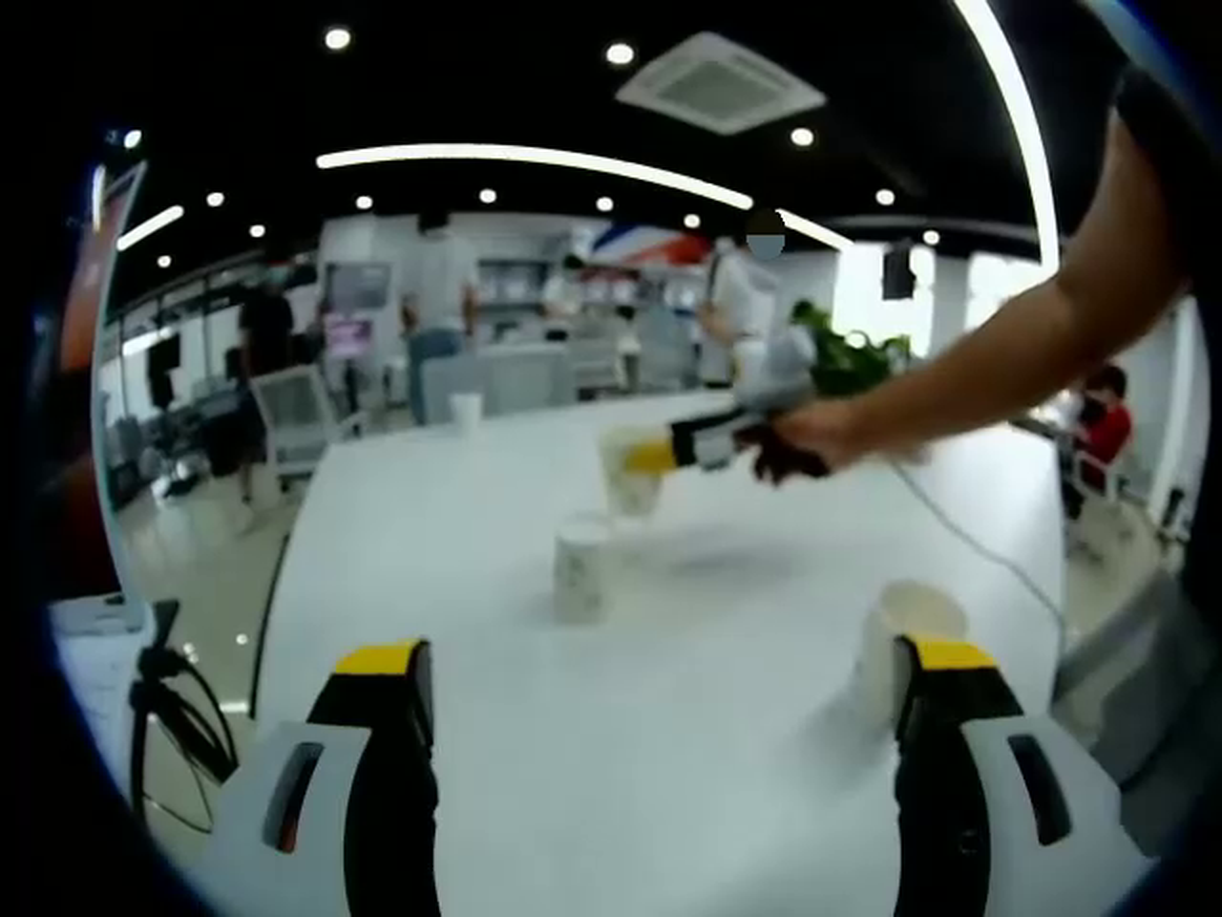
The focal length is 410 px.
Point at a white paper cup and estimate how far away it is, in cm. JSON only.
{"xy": [583, 572], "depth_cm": 33.5}
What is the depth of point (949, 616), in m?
0.204
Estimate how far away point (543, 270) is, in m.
4.671
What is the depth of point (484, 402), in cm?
103.8
